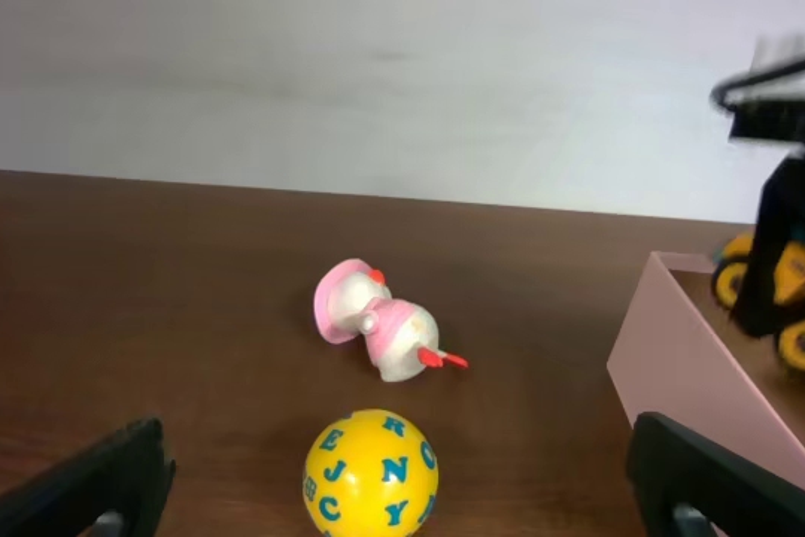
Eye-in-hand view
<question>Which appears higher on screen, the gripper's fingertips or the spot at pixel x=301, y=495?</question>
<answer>the gripper's fingertips</answer>
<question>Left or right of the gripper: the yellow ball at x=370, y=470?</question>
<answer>left</answer>
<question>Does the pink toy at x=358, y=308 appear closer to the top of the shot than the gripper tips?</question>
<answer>yes</answer>
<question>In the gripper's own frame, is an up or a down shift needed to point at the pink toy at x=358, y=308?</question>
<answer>down</answer>
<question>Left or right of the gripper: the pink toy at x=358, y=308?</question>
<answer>left</answer>
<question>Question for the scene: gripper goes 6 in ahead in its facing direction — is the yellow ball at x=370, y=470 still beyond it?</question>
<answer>no</answer>
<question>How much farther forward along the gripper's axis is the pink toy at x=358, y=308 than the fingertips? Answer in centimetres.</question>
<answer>23.1 cm</answer>
